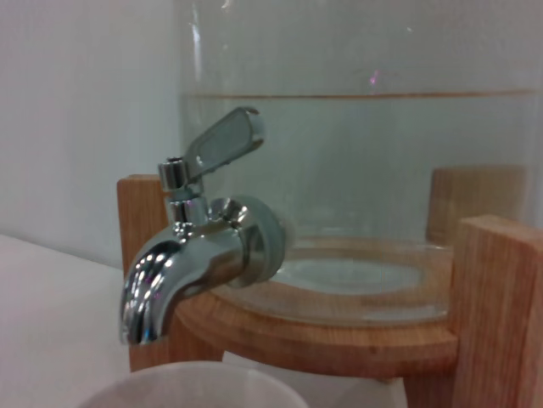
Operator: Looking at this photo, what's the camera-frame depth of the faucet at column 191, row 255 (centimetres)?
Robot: 16.8 cm.
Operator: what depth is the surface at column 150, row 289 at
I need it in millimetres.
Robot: 160 mm.
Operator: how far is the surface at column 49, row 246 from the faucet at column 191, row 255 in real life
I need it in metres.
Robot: 0.530 m.
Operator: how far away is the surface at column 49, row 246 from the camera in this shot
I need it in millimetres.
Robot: 634 mm.
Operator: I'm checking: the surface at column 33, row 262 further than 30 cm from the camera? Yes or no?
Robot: Yes.
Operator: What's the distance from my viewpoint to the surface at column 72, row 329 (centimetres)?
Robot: 42.8 cm.
